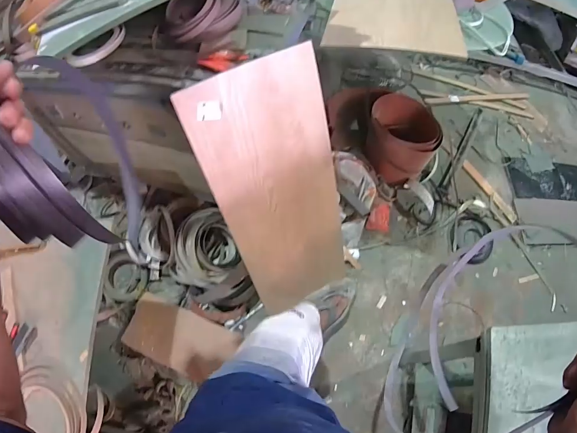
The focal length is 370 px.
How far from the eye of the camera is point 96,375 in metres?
1.254

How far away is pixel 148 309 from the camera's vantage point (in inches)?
51.82

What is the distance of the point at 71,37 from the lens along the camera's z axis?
2.104 ft

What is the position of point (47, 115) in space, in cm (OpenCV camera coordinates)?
(-92.4, -41.8, 115.9)

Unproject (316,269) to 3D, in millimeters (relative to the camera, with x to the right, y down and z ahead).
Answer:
(102, 188, 1303)

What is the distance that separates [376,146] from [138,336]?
1289mm

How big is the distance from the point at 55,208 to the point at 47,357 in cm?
61.4

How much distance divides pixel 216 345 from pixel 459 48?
116.8 cm

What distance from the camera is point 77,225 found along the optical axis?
0.332m

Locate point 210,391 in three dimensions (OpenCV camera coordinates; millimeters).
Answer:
(-123, 284, 533)

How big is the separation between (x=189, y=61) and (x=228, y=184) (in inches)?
13.33

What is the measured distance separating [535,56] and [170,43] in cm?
225.2

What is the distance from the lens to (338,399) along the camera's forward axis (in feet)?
4.086

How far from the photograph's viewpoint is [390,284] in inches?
57.22

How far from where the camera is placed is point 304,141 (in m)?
0.951

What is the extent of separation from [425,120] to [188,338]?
1.258 meters

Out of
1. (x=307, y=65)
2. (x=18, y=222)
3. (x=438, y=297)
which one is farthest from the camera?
(x=307, y=65)

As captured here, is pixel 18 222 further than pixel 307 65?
No

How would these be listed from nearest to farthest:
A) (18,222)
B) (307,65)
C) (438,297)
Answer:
(18,222), (438,297), (307,65)

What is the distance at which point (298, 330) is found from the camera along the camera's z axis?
726 millimetres

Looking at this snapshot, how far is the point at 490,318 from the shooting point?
1384 millimetres
